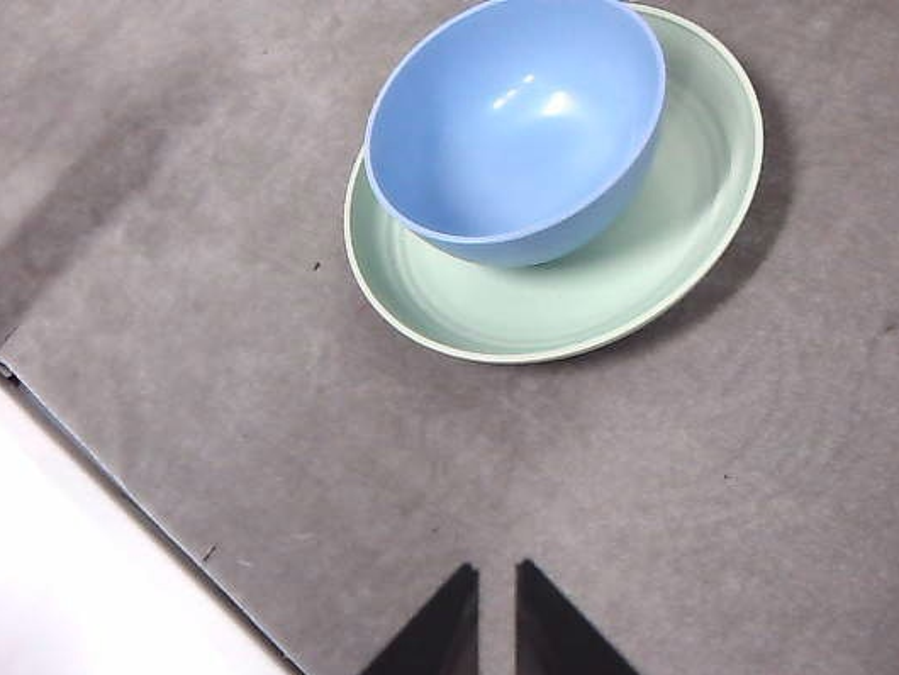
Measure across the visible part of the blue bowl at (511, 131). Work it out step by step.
True size ≈ 13.1 cm
Opposite edges: (367, 133), (657, 133)
Size in the image = 657 - 367 = 290 px
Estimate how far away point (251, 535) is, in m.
0.36
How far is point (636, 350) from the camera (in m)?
0.33
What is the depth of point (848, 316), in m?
0.31
